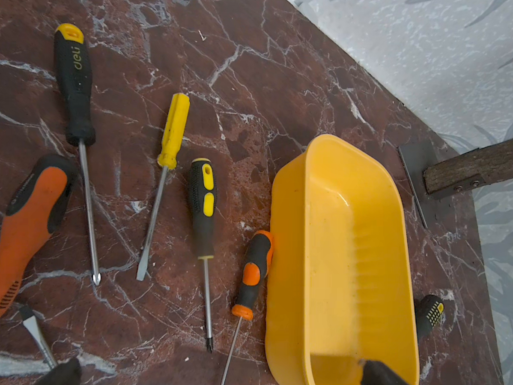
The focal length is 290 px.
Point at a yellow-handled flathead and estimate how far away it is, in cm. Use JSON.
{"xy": [178, 110], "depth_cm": 26.0}
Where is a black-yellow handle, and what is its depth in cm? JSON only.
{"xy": [201, 173], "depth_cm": 25.2}
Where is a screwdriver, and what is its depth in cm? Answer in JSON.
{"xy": [36, 209], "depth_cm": 17.5}
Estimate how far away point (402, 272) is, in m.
0.320
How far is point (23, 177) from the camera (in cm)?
20.2
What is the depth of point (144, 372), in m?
0.215
